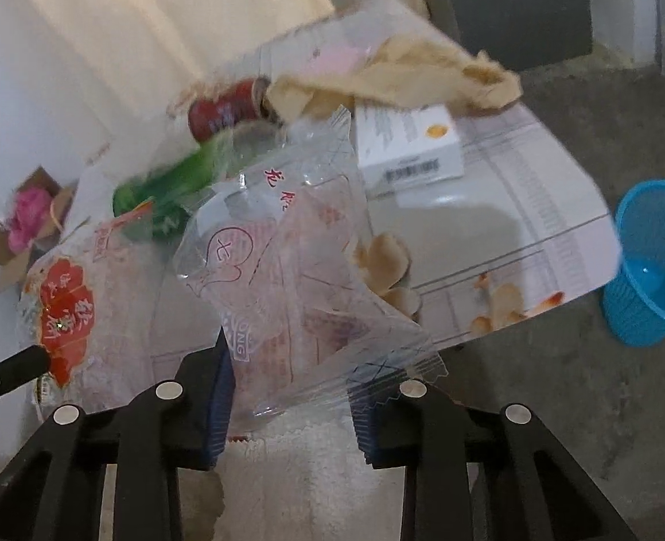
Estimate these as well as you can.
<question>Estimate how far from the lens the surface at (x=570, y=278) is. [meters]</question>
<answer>Roughly 0.178 m from the viewpoint.</answer>
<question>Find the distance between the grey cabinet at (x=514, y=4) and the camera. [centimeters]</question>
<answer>Close to 73.5 cm.</answer>
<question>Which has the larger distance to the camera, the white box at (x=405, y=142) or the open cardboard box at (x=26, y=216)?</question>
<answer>The open cardboard box.</answer>
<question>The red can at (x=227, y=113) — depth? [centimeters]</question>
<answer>The depth is 32.6 cm.</answer>
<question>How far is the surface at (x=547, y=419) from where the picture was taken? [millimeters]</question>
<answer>The camera is 514 mm from the surface at (x=547, y=419).</answer>
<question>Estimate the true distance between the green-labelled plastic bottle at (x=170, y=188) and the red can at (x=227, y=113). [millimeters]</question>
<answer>It comes to 118 mm.</answer>
